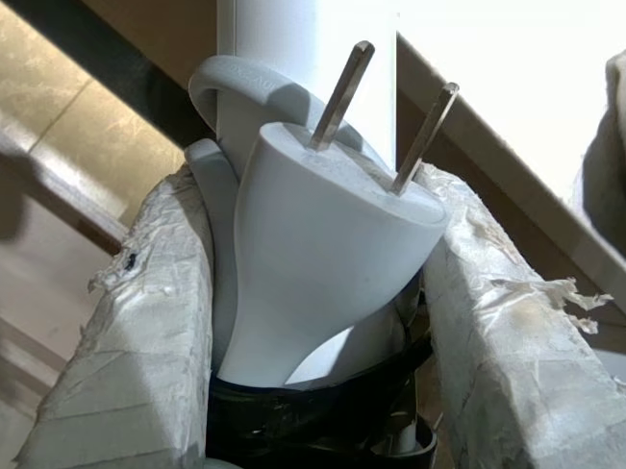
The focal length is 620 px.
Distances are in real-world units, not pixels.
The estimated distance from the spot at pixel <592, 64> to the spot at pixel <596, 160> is 6.3 centimetres.
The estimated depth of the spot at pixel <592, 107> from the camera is 42.0 centimetres.
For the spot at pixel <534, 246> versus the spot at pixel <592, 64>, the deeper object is the spot at pixel <534, 246>.
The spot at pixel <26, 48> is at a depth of 93.4 centimetres.
